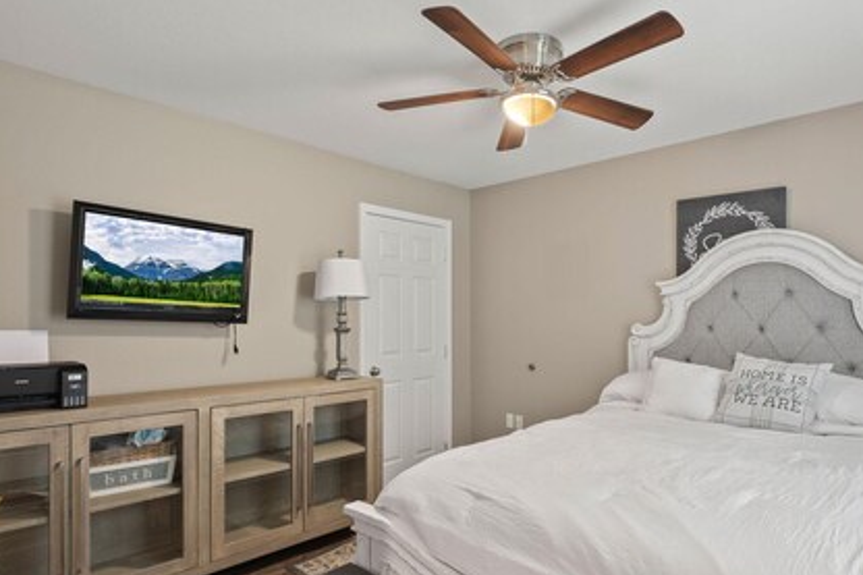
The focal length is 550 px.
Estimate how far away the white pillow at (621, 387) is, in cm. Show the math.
Edge pixels: (600, 392), (647, 392)
Actual size ≈ 29.1 cm
Apparent size = 647 - 600 = 47 px
Depth = focal length × actual size / apparent size = 550 × 29.1 / 47 = 340.5 cm
